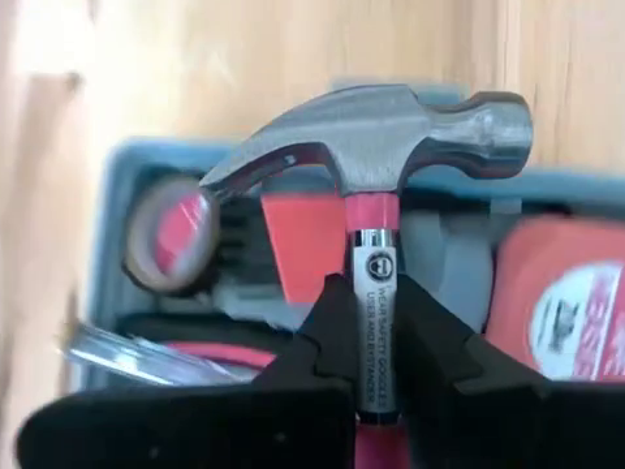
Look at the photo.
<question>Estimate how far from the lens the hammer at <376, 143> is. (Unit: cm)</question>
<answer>Depth: 9.6 centimeters.</answer>
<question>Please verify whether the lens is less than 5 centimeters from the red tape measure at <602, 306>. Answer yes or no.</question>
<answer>No.</answer>
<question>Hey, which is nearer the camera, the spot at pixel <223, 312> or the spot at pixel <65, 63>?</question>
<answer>Looks like the spot at pixel <223, 312>.</answer>
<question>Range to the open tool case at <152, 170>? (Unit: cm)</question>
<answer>About 15.5 centimeters.</answer>
